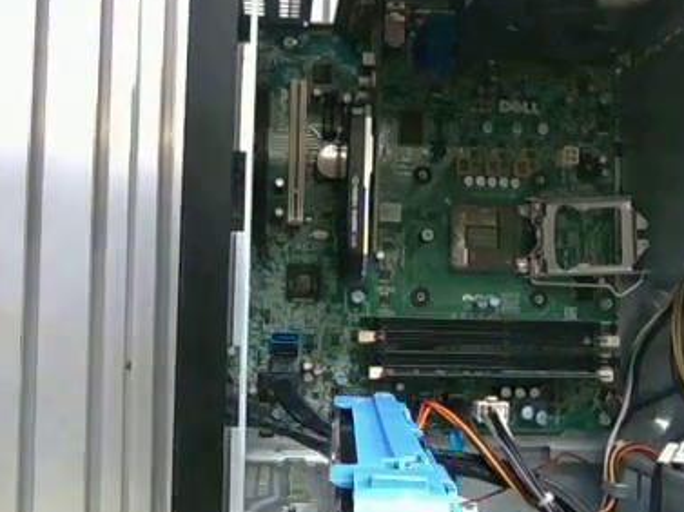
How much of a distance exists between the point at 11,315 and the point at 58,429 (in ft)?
0.247

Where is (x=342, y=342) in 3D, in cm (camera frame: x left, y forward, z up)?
(0.0, 43.2, -5.2)

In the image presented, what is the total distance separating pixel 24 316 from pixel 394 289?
0.741 ft

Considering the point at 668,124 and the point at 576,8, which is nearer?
the point at 576,8

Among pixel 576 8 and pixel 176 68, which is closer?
pixel 576 8

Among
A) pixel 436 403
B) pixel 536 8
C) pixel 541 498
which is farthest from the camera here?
pixel 436 403

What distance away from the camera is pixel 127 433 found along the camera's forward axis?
17.08 inches

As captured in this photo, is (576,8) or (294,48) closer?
(576,8)

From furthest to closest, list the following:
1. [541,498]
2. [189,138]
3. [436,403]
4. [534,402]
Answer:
[534,402], [436,403], [541,498], [189,138]

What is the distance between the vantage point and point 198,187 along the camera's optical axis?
277 millimetres

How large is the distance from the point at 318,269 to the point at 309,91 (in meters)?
0.109

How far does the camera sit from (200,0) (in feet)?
0.933

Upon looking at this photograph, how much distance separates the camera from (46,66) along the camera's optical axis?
1.483 feet

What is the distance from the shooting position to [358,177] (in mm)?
373

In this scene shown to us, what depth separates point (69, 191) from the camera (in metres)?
0.445

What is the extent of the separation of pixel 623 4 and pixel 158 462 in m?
0.356

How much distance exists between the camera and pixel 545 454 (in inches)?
17.51

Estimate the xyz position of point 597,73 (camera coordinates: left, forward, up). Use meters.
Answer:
(-0.164, 0.465, 0.117)

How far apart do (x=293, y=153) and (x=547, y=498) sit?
0.240 metres

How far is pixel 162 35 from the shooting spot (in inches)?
18.13

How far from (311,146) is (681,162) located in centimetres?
21.0

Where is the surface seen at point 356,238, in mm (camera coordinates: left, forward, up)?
(-7, 369, 9)

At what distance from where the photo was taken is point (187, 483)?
0.874ft
